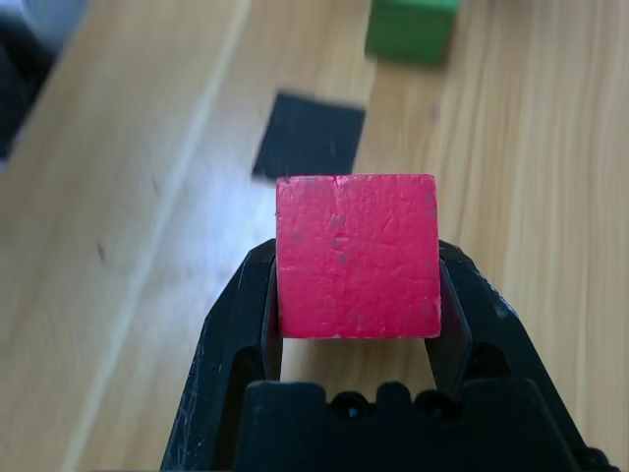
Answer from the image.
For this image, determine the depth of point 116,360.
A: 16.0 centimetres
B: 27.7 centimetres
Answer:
A
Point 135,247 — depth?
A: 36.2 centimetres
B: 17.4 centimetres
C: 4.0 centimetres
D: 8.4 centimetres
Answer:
B
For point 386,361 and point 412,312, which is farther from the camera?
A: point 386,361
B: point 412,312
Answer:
A
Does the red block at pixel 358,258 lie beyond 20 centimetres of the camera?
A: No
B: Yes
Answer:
A
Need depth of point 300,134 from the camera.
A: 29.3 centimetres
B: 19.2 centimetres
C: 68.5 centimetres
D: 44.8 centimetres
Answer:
B
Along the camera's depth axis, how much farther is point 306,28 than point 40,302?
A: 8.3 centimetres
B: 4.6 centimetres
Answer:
B
